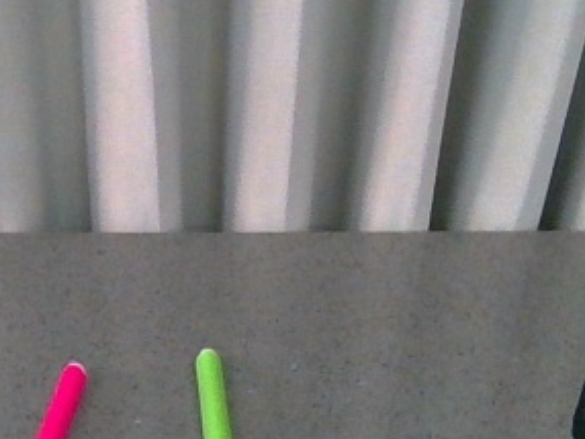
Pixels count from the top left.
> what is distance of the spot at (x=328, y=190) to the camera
703 millimeters
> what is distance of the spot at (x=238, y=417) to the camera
480 millimeters
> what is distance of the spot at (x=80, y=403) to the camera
478 millimeters
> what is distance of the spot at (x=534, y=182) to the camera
693 millimeters
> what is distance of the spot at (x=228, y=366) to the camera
522 millimeters
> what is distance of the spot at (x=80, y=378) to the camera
482 millimeters
